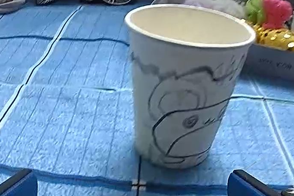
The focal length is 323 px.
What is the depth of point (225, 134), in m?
0.24
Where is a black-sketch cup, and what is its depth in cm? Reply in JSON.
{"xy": [186, 87], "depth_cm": 17.0}
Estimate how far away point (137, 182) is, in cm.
19.3
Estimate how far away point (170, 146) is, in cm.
19.7
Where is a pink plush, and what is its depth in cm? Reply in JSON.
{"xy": [277, 11], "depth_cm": 37.0}
